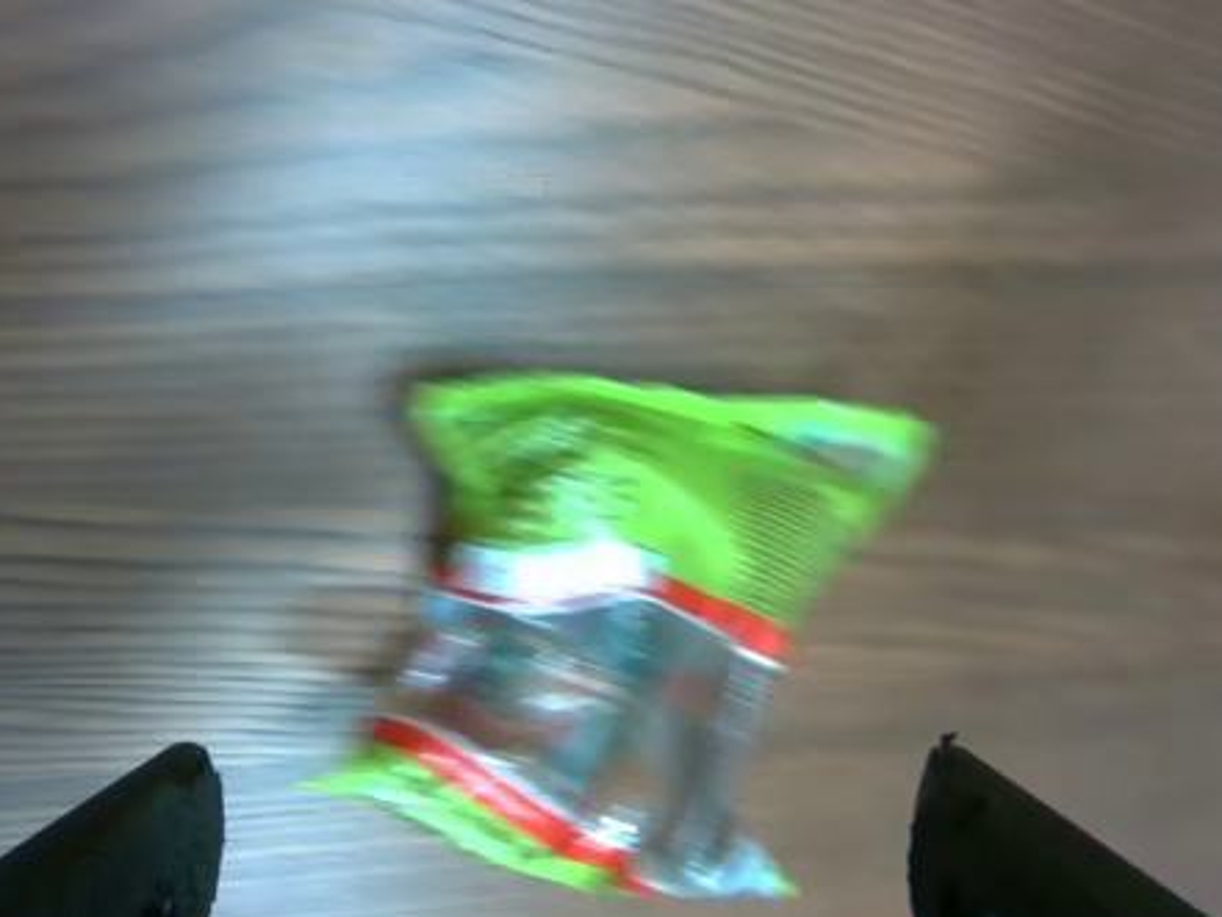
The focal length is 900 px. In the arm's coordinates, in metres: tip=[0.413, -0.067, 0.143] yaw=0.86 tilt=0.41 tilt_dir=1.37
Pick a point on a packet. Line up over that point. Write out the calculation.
Packet: pixel (658, 505)
Spot straight below the gripper: (343, 467)
Gap right in the picture ≈ 0.073 m
Gap up in the picture ≈ -0.008 m
Picture right, in the arm's axes = (cos(yaw), sin(yaw)) = (cos(0.86), sin(0.86)) = (0.652, 0.758)
Picture up, in the arm's axes = (-sin(yaw), cos(yaw)) = (-0.758, 0.652)
Move = gap right * picture right + gap up * picture up = 0.073 * (0.652, 0.758) + (-0.008) * (-0.758, 0.652) = (0.054, 0.050) m
Goal = tip + move = (0.413, -0.067) + (0.054, 0.050) = (0.467, -0.017) m
Distance to move = sqrt(0.054^2 + 0.050^2) = 0.074 m
Lined up to begin with (within 0.02 m)? 0.074 >= 0.02, so no
